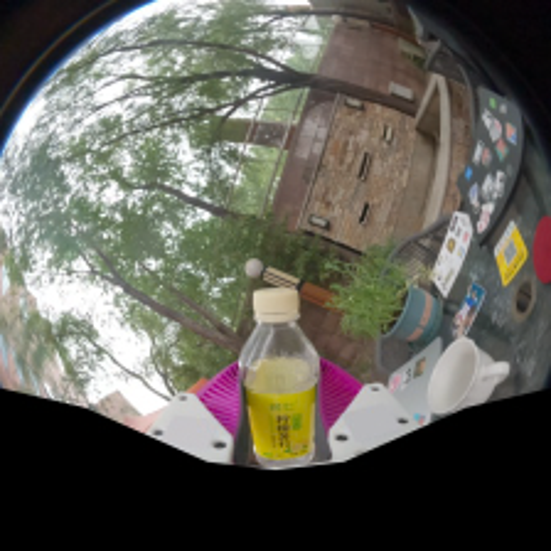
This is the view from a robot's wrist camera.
**Question:** The potted plant @ (375, 291) is how far from the camera, in feet? Answer in JSON.
**Answer:** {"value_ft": 1.9}

**Question:** So how far away from us is the spot at pixel (409, 183) in this picture, in feet? Answer in JSON.
**Answer:** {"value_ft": 8.6}

**Question:** What's the depth to the brick building @ (370, 153), in feet? Answer in JSON.
**Answer:** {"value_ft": 8.9}

**Question:** Which of the spot at pixel (168, 372) and the spot at pixel (424, 166) is at the front, depth-wise? Answer in JSON.
**Answer:** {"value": "spot at pixel (424, 166)"}

**Question:** Which is nearer to us in this shot, the spot at pixel (443, 234) or the spot at pixel (180, 261)? Answer in JSON.
**Answer:** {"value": "spot at pixel (443, 234)"}

**Question:** Give an estimate of the distance between the brick building @ (370, 153) and the spot at pixel (424, 166). Give it in feet. Answer in JSON.
**Answer:** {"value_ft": 3.1}

**Question:** For this image, determine the depth of the spot at pixel (116, 225). Give it in feet. Answer in JSON.
**Answer:** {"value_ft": 9.2}

**Question:** How far does the spot at pixel (286, 229) lie from the point of view of this shot, in feet? Answer in JSON.
**Answer:** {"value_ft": 10.3}

